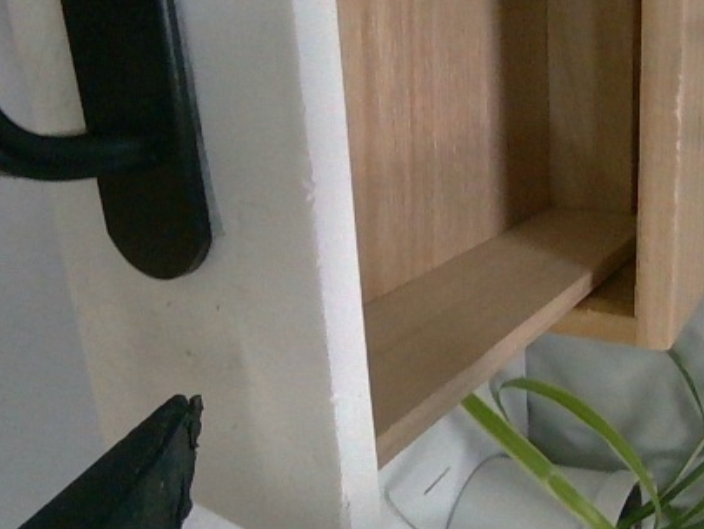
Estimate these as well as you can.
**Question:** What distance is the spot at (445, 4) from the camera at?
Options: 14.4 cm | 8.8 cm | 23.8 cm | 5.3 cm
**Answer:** 23.8 cm

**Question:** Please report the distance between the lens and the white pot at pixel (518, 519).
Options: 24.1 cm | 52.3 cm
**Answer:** 52.3 cm

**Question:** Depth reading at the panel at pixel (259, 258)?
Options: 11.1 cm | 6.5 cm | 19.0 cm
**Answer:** 11.1 cm

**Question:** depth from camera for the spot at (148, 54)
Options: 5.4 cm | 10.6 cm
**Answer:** 10.6 cm

